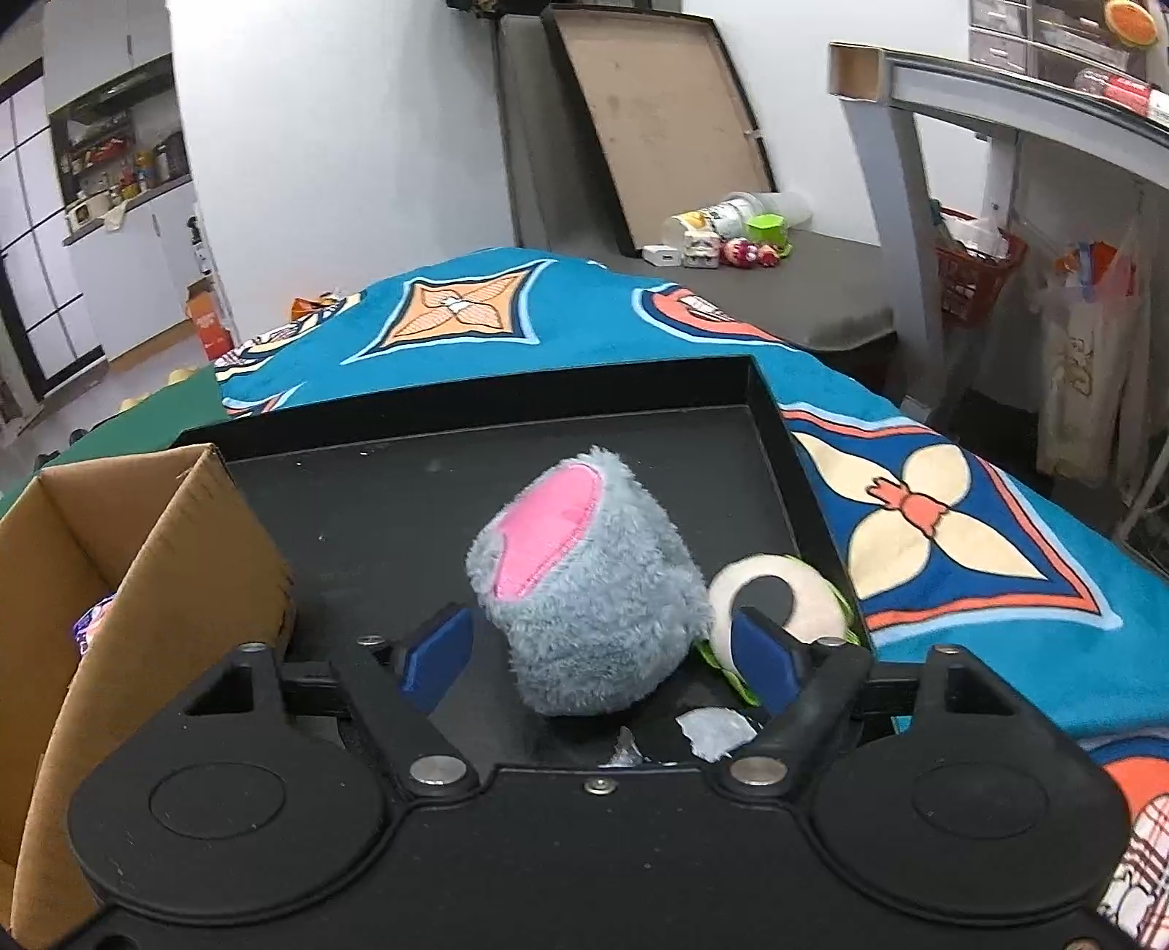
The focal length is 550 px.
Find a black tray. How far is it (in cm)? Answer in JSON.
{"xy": [375, 492], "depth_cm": 29.6}
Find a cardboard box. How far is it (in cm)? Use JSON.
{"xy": [160, 529], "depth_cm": 13.9}
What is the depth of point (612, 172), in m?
0.653
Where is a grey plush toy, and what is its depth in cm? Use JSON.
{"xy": [594, 592], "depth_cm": 15.2}
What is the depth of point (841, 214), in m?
0.754
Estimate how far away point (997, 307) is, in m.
0.559
